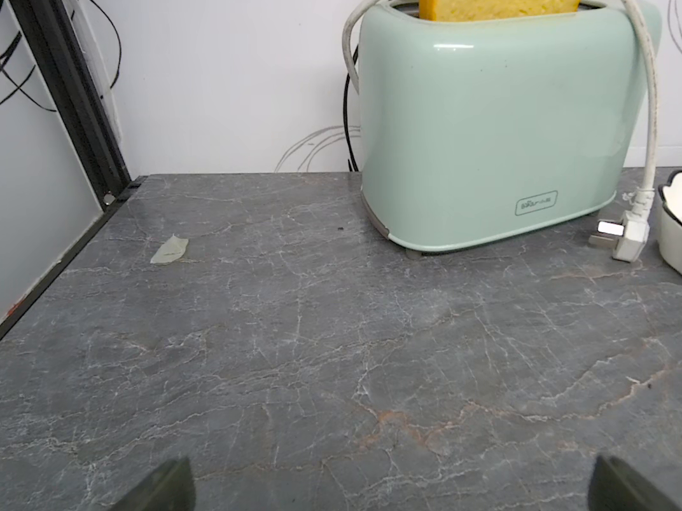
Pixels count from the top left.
- Quick one: depth of pixel [477, 271]? Tell me briefly.
- The range from the camera to pixel [477, 271] is 328 mm.
- how far away is pixel [151, 2] from the camera in this shot
Answer in a sentence.
- From where the picture was taken, pixel [151, 2] is about 442 mm away.
- Pixel [353, 457] is how far from the camera? Tell me briefly.
- The picture puts pixel [353, 457] at a depth of 230 mm.
- More than 100 mm between the camera and pixel [396, 126]?
- yes
